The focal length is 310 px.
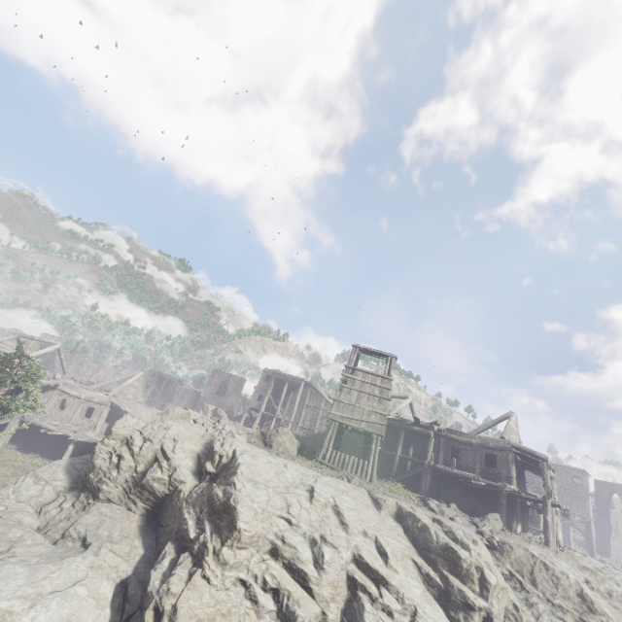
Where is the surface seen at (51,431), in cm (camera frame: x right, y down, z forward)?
(-1990, 929, 2389)

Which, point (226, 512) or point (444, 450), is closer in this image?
point (226, 512)

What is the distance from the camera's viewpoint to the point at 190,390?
54.8m

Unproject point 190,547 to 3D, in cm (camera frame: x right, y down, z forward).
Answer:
(-411, 804, 1056)

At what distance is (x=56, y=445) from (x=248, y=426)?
2110 cm

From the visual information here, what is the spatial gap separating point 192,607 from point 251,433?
34.6 ft

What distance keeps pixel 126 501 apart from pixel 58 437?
18.7m

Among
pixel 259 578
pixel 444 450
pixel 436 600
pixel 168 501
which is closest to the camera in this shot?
pixel 259 578

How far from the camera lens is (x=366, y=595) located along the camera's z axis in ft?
33.8

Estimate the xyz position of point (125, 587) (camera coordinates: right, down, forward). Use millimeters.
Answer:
(-6255, 9342, 10508)

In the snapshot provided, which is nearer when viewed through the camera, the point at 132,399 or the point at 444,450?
the point at 444,450

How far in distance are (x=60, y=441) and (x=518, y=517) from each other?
36.2 meters

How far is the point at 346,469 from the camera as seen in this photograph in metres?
18.9

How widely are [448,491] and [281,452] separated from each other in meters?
14.0

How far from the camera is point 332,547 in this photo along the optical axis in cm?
1070

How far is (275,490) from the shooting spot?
475 inches

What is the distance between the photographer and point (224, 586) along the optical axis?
9.48 m

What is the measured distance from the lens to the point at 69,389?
90.8ft

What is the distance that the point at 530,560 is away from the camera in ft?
42.3

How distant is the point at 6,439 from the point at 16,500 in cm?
1466

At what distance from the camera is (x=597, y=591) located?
1418 cm

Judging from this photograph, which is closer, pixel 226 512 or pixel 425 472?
pixel 226 512

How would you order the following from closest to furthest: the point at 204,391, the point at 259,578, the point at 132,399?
the point at 259,578, the point at 132,399, the point at 204,391
